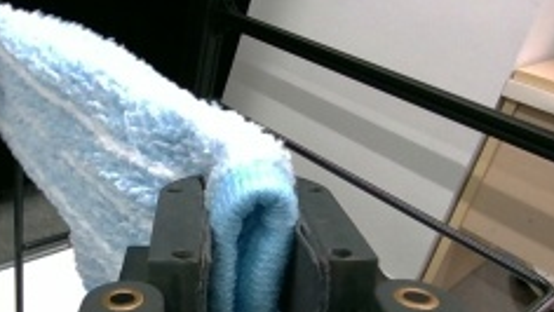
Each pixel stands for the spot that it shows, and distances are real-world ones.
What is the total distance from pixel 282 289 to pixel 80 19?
142.3 cm

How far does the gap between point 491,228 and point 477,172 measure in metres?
0.149

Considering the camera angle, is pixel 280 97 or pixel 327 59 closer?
pixel 327 59

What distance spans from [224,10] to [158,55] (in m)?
0.334

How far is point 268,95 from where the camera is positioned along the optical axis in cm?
171.5

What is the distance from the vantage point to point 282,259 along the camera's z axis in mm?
86

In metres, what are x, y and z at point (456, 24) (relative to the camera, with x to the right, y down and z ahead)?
(0.407, -0.303, 1.278)

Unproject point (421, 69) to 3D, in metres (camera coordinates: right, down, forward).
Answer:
(0.349, -0.213, 1.347)

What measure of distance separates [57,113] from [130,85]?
3.0cm

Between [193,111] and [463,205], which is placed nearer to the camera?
[193,111]

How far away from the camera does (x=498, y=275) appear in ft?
5.950

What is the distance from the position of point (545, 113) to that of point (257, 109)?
0.850 m

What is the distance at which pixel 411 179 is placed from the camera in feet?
4.707

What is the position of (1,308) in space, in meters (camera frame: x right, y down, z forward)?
(-0.256, 0.142, 0.435)

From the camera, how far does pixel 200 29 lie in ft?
4.542

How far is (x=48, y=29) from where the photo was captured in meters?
0.145

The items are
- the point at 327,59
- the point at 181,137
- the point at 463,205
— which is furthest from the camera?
the point at 463,205

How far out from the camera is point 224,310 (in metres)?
0.087

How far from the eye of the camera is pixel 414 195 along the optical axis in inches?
56.72

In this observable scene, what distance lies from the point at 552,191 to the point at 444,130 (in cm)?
27.0

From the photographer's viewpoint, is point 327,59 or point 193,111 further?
point 327,59

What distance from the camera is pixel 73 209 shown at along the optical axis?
0.139 meters

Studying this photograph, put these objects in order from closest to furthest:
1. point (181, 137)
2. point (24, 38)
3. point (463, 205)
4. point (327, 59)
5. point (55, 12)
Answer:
point (181, 137)
point (24, 38)
point (327, 59)
point (55, 12)
point (463, 205)
